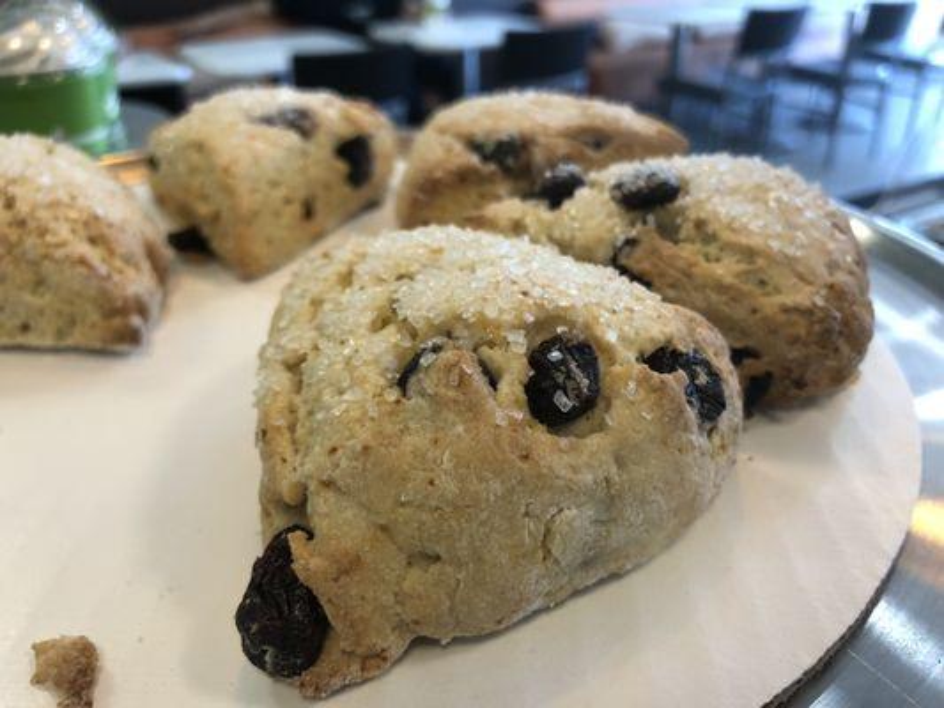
Give me the width of the scone @ (x=466, y=443), please.
a) 47 mm b) 143 mm c) 82 mm d) 249 mm
c)
Give me the width of the blueberry @ (x=280, y=613), please.
12 mm
I need the length of the blueberry @ (x=280, y=613).
a) 20 mm b) 35 mm
a)
How far back from the lens is the scone @ (x=466, y=443)?
a) 335 mm b) 186 mm
b)
